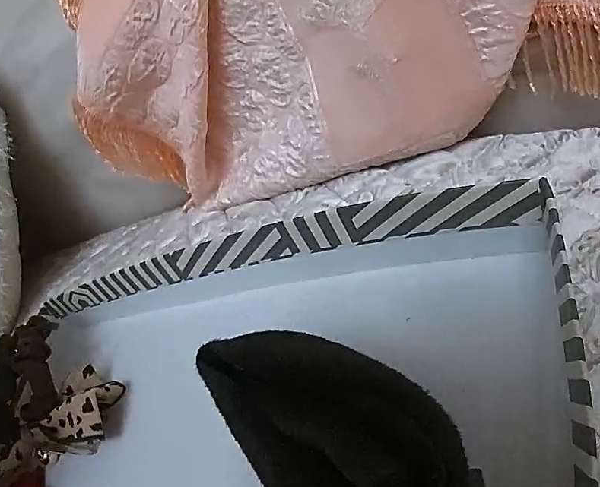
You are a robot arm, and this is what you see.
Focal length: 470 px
Input: In terms of distance from the camera, does pixel (350, 249) exceed pixel (440, 456)?
Output: Yes.
Input: Which lies at the greater depth: pixel (588, 222) or pixel (464, 52)?
Output: Pixel (464, 52).
Input: What's the z-distance of pixel (165, 400) from the camera? In metres, please.
Output: 0.214 m.
Input: Camera-to-pixel (191, 403) range? In metres, please.
Output: 0.203 m.
